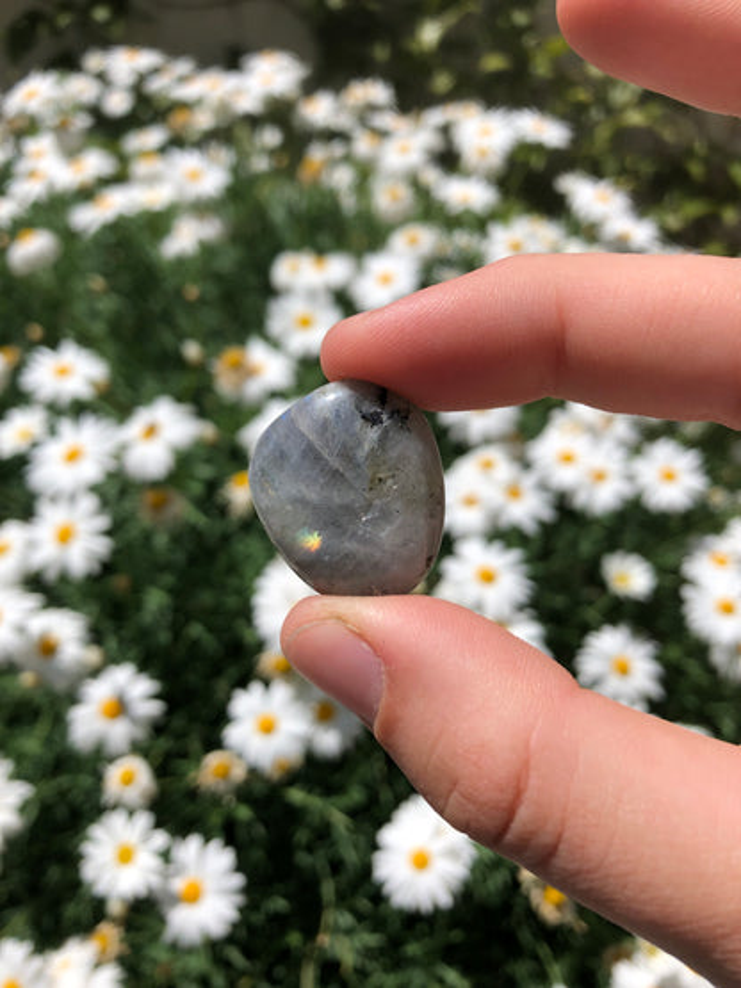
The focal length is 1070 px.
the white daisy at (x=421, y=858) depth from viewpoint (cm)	34.6
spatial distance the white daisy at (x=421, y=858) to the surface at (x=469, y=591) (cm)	9.3
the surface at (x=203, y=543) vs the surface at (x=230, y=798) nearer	surface at (x=230, y=798)
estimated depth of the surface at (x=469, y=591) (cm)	38.5
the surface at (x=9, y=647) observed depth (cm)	36.7
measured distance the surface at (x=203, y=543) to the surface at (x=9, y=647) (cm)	10.3
